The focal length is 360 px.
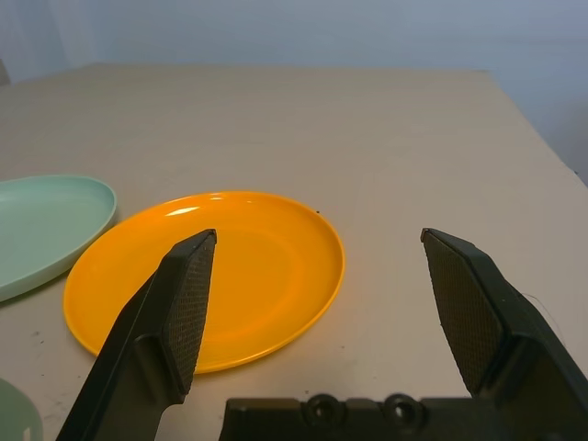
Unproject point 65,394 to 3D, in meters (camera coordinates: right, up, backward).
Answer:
(-0.121, -0.094, -0.193)

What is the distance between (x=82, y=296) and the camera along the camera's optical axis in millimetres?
244

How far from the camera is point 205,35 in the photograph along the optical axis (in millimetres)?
888

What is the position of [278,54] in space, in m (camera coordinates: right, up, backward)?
(-0.025, 0.406, -0.882)

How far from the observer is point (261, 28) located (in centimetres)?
86.0

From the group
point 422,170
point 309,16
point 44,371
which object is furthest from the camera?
point 309,16

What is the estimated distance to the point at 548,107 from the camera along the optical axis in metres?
0.851

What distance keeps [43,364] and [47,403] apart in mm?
29

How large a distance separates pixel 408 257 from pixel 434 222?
6.1 centimetres

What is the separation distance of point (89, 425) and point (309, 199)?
313 millimetres

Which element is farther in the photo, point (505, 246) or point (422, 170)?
point (422, 170)

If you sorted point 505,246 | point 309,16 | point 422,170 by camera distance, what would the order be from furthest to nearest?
point 309,16, point 422,170, point 505,246

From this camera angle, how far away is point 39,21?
0.938m

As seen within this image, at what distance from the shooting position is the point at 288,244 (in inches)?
11.69

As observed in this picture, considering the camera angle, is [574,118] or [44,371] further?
[574,118]

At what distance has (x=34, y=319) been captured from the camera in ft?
0.783

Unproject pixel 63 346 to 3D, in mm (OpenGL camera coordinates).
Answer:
(-139, -78, -220)

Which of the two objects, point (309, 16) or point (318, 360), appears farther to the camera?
point (309, 16)

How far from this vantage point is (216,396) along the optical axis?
193 mm

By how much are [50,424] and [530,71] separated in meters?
1.030

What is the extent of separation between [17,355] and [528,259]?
0.364m

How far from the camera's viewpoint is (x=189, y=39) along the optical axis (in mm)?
898

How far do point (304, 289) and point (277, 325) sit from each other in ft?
0.120
